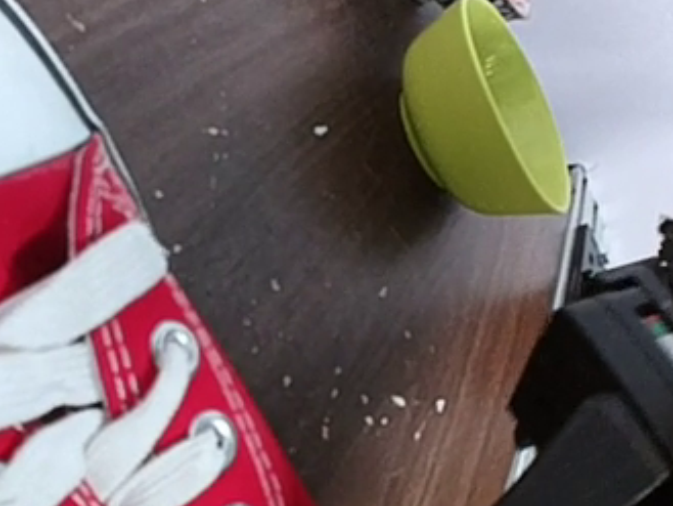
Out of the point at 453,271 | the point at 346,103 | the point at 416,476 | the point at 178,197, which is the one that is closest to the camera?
the point at 178,197

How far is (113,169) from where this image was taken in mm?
117

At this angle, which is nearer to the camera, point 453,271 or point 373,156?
point 373,156

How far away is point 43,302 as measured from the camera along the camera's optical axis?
0.089 m

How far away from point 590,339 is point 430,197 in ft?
0.685

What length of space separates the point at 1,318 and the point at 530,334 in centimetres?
34.5

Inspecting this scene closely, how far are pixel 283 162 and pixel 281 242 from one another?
3.1 cm

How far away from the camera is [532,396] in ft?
0.476

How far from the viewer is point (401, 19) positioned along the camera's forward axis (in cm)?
37.3

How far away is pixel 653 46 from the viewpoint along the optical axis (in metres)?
0.583

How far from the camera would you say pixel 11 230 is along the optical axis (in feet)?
0.304

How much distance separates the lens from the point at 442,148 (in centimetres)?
29.9

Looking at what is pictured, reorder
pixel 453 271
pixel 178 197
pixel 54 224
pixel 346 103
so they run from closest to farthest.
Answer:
pixel 54 224 → pixel 178 197 → pixel 346 103 → pixel 453 271

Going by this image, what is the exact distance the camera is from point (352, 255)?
0.249m

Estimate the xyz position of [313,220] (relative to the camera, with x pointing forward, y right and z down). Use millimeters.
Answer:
(235, -8, -11)

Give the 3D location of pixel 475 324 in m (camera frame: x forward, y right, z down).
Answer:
(0.324, 0.067, 0.033)

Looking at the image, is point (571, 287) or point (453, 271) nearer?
point (453, 271)

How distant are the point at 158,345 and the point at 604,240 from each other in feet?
2.168

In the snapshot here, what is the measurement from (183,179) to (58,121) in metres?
0.084

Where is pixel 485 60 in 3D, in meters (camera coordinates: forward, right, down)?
(0.350, 0.079, -0.101)

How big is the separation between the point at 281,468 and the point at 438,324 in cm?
18.3

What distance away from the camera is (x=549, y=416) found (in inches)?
5.37
